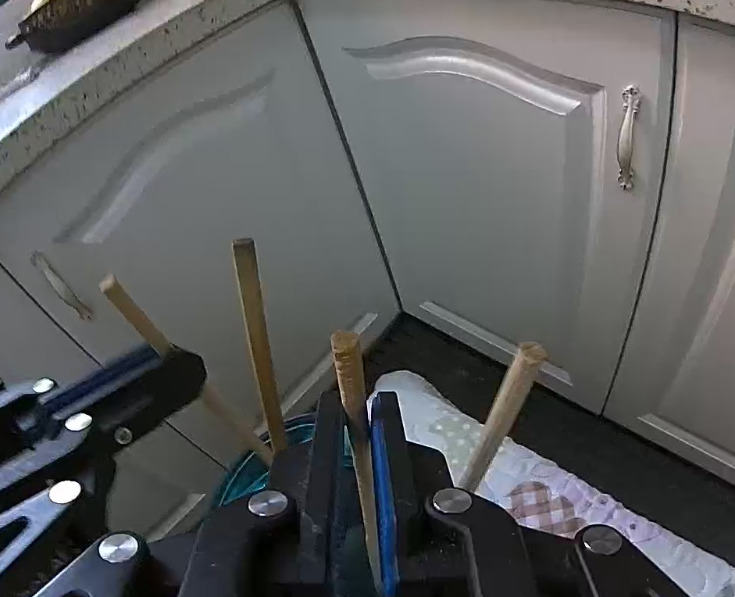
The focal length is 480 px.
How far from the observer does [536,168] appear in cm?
48.1

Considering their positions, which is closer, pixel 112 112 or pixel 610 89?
pixel 610 89

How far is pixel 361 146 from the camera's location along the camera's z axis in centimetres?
67.8

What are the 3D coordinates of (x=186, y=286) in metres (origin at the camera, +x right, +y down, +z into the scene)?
(-0.234, -0.015, 0.593)

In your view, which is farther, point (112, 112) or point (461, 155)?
point (461, 155)

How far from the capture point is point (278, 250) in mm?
692

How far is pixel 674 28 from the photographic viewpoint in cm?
26.5

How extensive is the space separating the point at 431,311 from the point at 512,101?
0.520 metres

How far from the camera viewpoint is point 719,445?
0.554m

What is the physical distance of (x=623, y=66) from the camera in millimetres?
323

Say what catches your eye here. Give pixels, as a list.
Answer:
- white cloth (615, 521)

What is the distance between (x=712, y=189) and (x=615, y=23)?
0.168 meters

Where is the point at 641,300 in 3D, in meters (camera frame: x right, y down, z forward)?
(0.324, 0.004, 0.503)

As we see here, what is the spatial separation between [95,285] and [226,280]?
0.632 feet

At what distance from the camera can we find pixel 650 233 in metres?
0.429

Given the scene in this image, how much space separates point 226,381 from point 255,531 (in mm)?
687

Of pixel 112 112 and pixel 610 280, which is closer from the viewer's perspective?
pixel 112 112

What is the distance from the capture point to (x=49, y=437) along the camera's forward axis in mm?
112
